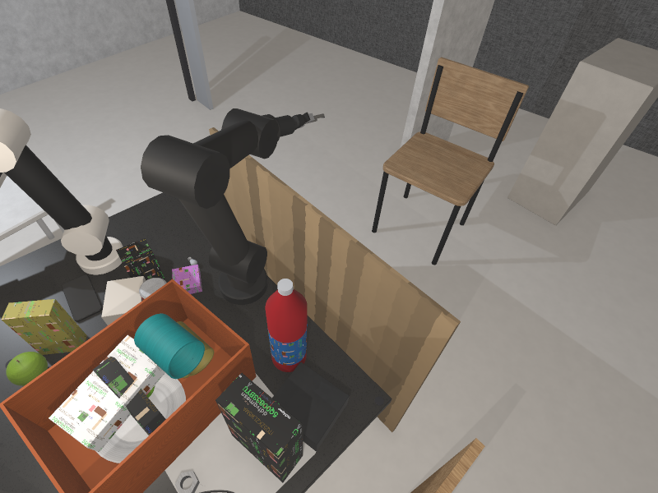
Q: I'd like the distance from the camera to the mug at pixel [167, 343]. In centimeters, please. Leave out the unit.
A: 74.1
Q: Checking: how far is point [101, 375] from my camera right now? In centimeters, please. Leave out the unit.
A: 74.6
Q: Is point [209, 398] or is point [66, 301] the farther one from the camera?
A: point [66, 301]
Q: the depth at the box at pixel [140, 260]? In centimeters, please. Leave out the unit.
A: 101.9
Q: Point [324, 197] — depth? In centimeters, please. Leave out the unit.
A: 238.6
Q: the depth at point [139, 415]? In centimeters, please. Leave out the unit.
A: 77.5
